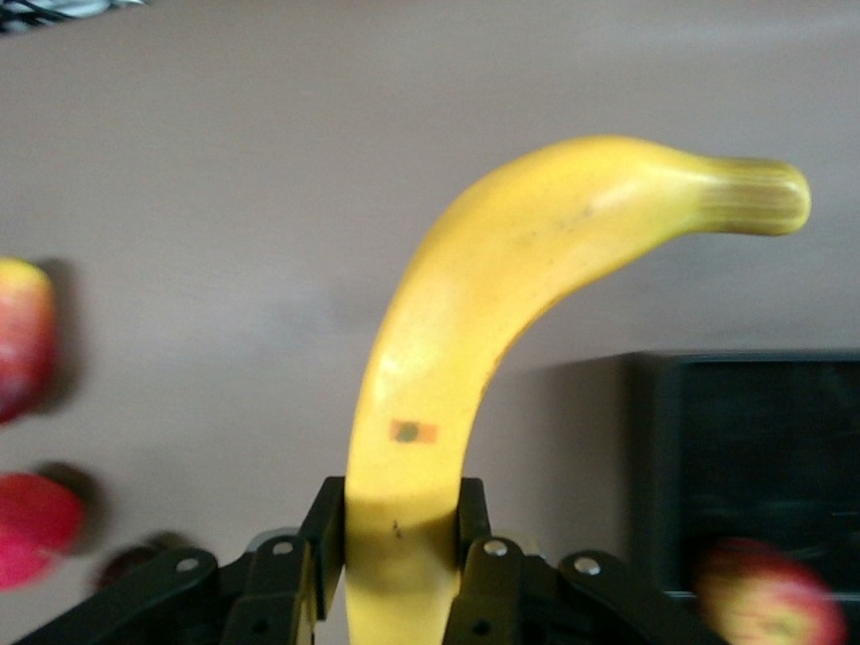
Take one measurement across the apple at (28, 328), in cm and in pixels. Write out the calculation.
True size ≈ 10.5 cm
Edges: (28, 264), (28, 410)
Apparent size = 410 - 264 = 146 px
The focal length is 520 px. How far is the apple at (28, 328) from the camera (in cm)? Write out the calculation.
Depth = focal length · true size / apparent size = 520 · 10.5 / 146 = 37.4 cm
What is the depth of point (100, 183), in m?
0.39
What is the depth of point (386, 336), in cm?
13.2
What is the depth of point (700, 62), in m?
0.35
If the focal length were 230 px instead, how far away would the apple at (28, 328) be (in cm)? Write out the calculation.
Depth = focal length · true size / apparent size = 230 · 10.5 / 146 = 16.5 cm
